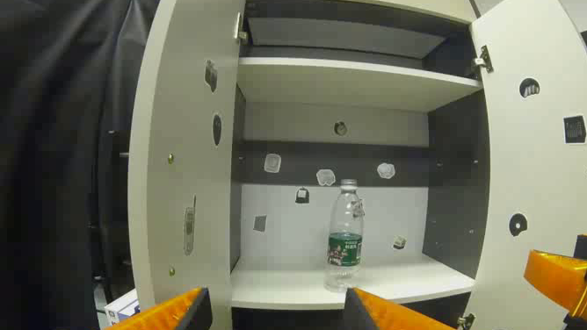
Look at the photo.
### What's the range from the camera to the point at (247, 312)? Use metres.
0.625

### am i right that the point at (329, 109) is further from camera than the point at (275, 306)
Yep

### I'd like to know which is nearer the camera: the point at (382, 162) or the point at (167, 50).
point at (167, 50)

### the camera and the point at (221, 71) more than 0.6m apart?
Nope

### Quick sanity check: the point at (263, 131) more than 1.4m out from the camera?
Nope

### I need the actual distance from the point at (329, 109) to the point at (247, 312), not the on-screen one. Use metres.
0.629

### Calculate the distance from the point at (275, 306) to the point at (221, 71). Use metres.
0.401

